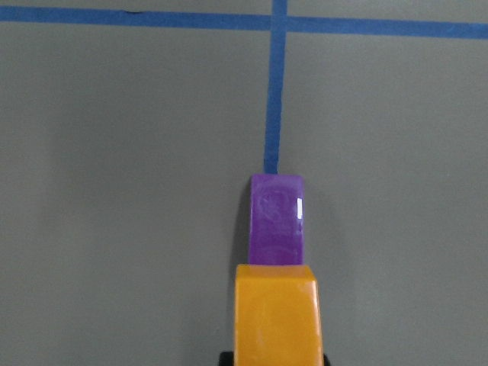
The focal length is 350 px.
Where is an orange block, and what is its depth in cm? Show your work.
Pixel: (278, 332)
Edge pixels: (235, 315), (319, 315)
Size in pixels = 319 - 235 = 84 px
Actual size ~ 3.4 cm
Depth = focal length * actual size / size in pixels = 350 * 3.4 / 84 = 14.2 cm
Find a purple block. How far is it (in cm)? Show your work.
Pixel: (277, 194)
Edge pixels: (250, 219), (303, 220)
Size in pixels = sqrt((303 - 250)**2 + (220 - 219)**2) = 53 px
Actual size ~ 3.1 cm
Depth = focal length * actual size / size in pixels = 350 * 3.1 / 53 = 20.5 cm
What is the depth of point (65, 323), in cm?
24.4
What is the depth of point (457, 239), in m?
0.23
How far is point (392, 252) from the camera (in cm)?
23.3
